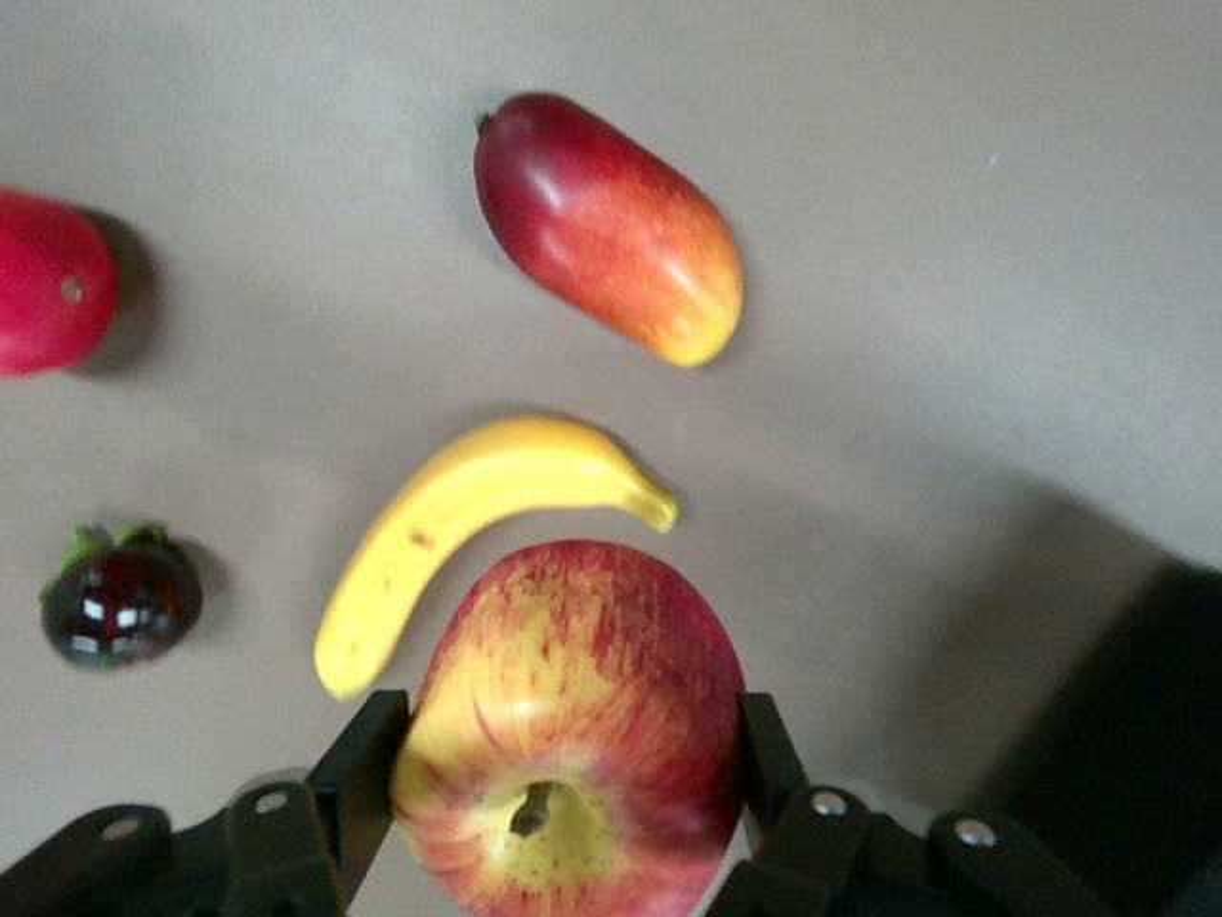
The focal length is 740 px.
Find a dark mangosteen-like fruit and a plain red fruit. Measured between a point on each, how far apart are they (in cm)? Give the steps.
Dark mangosteen-like fruit: pixel (117, 595), depth ≈ 32.2 cm
Plain red fruit: pixel (37, 279), depth ≈ 27.3 cm
Difference in the image plane ≈ 12.6 cm
Depth difference = 32.2 - 27.3 = 4.9 cm
Total distance = sqrt(difference in the image plane^2 + depth difference^2) = sqrt(12.6^2 + 4.9^2) = 13.5 cm
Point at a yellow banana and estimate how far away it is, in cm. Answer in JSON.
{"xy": [476, 518], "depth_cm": 31.7}
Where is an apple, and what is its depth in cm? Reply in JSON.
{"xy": [568, 726], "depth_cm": 12.0}
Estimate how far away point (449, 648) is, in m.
0.136
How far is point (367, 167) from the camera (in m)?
0.312
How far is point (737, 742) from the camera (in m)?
0.136
